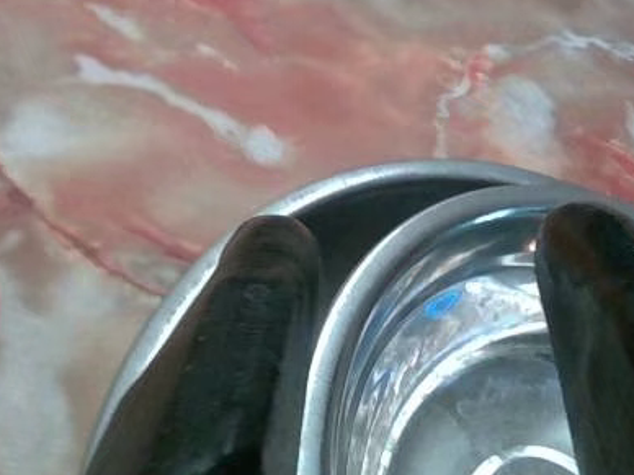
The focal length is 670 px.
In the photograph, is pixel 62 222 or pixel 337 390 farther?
pixel 62 222

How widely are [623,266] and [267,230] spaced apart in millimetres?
49

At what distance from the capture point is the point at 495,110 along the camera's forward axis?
26.6 cm

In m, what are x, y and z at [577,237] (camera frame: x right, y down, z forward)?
(0.036, 0.000, 0.090)

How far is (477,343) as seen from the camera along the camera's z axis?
0.156 m

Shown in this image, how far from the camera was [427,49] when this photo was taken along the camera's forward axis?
280 millimetres

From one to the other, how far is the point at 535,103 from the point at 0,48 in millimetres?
200

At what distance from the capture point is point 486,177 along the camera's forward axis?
186 millimetres

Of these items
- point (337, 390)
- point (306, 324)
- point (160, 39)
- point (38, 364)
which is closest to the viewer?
point (306, 324)

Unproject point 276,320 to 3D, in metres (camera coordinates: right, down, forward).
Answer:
(-0.004, 0.009, 0.074)

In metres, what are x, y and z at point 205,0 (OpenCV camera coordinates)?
(-0.043, -0.091, 0.258)

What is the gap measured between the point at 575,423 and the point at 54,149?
162 mm

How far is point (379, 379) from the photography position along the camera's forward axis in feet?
0.459

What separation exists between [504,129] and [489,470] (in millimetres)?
149

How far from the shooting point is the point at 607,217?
9.3cm

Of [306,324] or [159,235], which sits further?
[159,235]

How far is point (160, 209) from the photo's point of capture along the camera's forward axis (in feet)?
0.631

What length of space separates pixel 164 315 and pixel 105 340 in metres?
0.026

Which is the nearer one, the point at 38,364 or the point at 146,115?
the point at 38,364

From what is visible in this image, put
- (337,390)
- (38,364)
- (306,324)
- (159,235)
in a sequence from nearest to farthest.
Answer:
(306,324)
(337,390)
(38,364)
(159,235)

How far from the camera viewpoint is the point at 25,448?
14.6 centimetres

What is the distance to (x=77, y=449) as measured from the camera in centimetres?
14.8

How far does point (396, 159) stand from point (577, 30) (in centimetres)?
16.8
